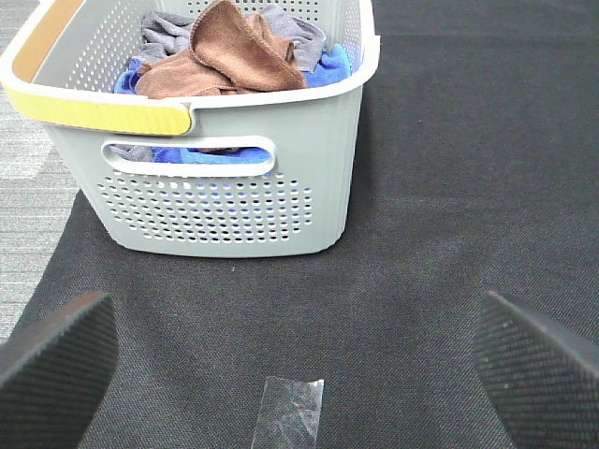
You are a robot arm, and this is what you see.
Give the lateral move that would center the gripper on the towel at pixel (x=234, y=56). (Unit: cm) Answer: Close to 5.4 cm to the left.
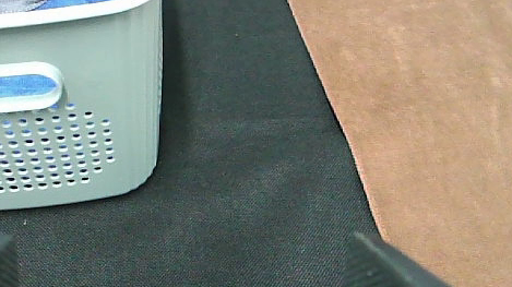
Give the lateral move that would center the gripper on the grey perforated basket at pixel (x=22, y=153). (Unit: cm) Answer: Close to 10.4 cm to the left.
